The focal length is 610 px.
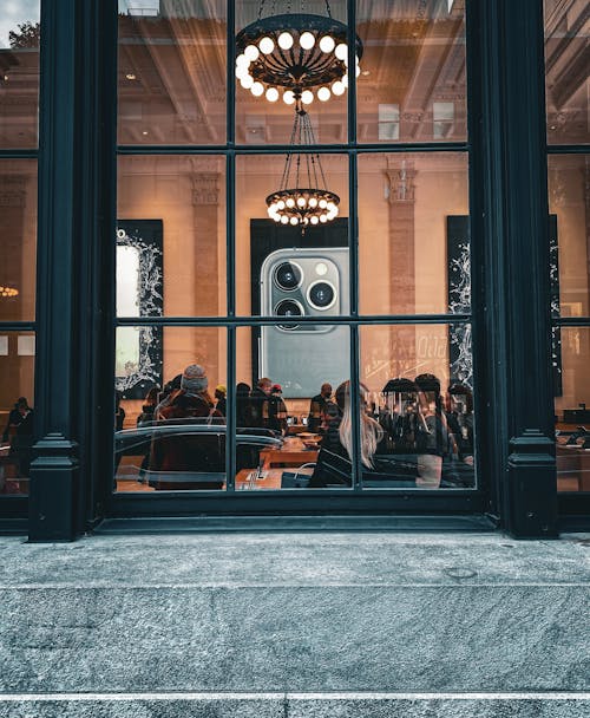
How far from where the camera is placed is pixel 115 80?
4145mm

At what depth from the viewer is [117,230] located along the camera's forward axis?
4.18m

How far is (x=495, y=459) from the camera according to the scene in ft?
12.6

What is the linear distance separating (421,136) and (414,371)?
1922 millimetres

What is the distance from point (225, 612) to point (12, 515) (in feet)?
6.27

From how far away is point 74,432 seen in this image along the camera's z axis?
147 inches

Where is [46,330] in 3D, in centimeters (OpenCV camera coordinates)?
(-152, -18, 374)

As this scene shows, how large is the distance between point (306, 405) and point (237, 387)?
1.01 metres

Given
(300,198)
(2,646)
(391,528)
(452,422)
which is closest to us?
(2,646)

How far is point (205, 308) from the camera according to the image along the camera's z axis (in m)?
4.32

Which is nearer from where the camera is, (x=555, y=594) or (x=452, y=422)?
(x=555, y=594)

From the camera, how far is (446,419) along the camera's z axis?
462 centimetres

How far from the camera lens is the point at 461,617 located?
8.64 feet

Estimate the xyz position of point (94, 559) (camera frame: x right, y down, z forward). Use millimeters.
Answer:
(-1044, 1044, 3188)

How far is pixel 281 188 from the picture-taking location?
679 cm

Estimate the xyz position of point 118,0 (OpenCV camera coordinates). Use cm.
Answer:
(-123, -249, 425)

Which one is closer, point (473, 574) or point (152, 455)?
point (473, 574)

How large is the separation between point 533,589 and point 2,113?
4519 mm

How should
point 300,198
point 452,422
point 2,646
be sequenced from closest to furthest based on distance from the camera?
point 2,646, point 452,422, point 300,198

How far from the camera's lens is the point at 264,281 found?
507cm

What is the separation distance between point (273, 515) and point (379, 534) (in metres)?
0.69

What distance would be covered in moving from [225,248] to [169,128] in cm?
132
